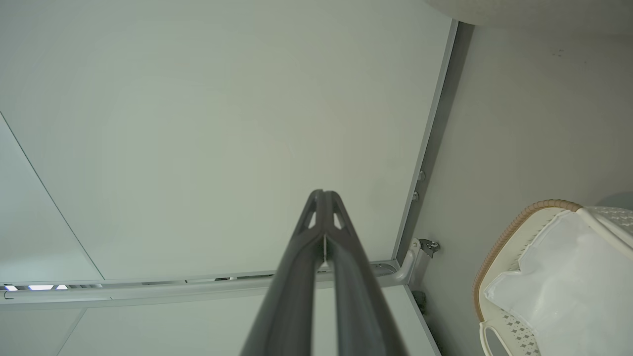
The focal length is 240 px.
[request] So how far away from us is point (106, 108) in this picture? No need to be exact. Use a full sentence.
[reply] The camera depth at point (106, 108) is 61 cm.
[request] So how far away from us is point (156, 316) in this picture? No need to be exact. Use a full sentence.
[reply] The camera depth at point (156, 316) is 84 cm.
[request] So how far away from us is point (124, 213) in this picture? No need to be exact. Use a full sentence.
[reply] The camera depth at point (124, 213) is 80 cm.
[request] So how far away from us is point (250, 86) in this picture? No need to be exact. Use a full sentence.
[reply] The camera depth at point (250, 86) is 64 cm.
